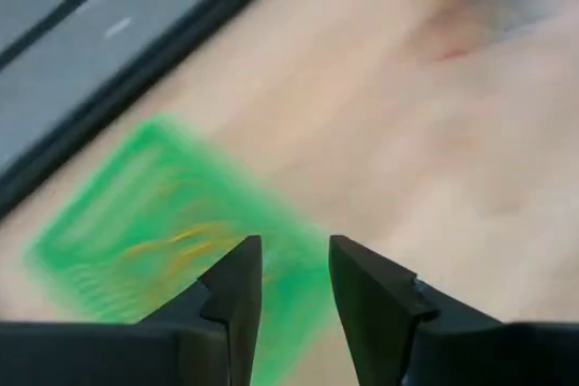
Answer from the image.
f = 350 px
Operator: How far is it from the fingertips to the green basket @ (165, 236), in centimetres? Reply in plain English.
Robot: About 15.6 cm.
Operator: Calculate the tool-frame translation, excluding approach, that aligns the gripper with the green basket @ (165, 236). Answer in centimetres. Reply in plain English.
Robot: The gripper should go 8.0 cm to the left and 5.4 cm down.
